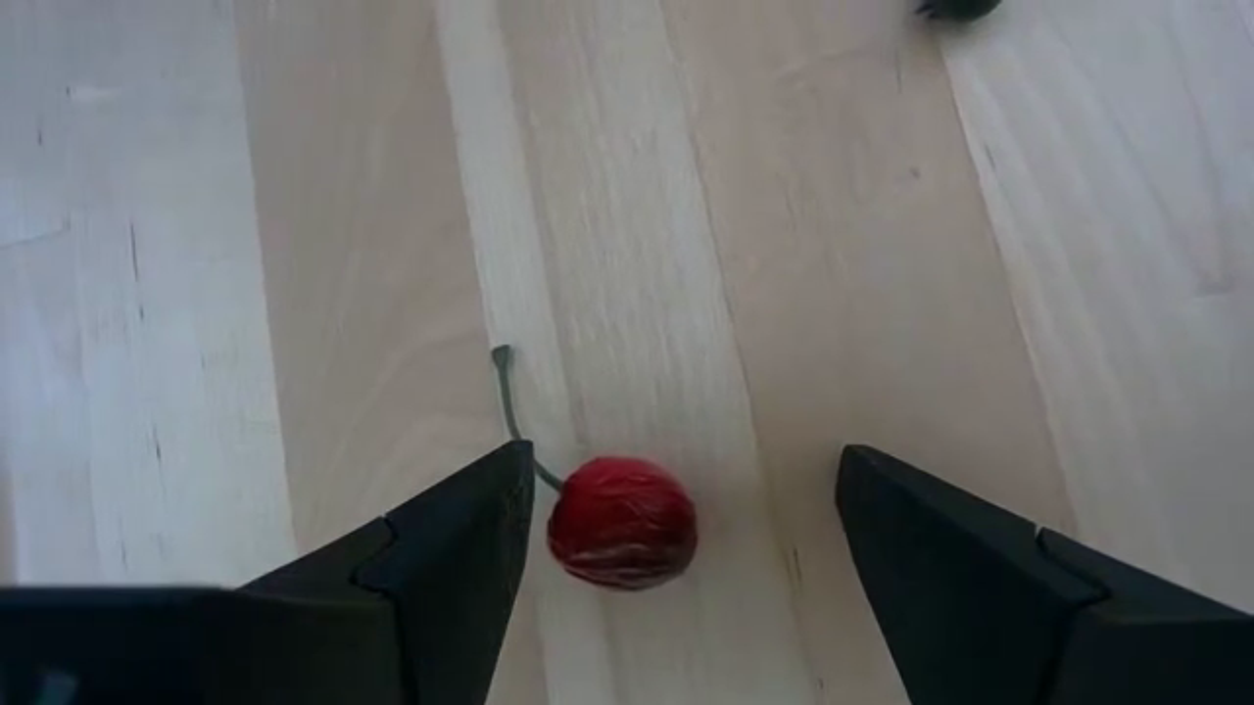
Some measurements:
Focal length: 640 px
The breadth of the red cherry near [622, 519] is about 0.9 inches.
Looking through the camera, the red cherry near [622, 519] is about 3.9 inches away.
